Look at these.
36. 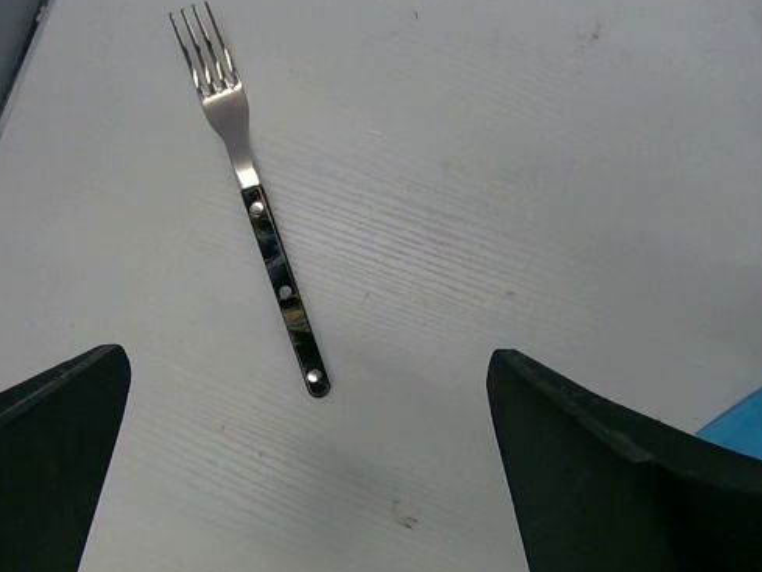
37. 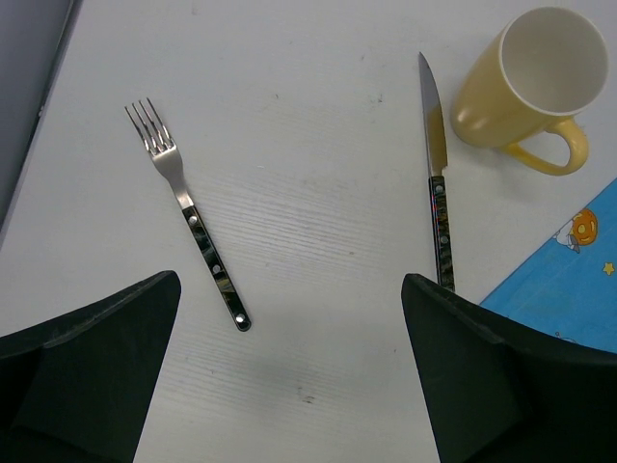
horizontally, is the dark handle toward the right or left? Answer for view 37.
left
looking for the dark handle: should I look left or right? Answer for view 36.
left
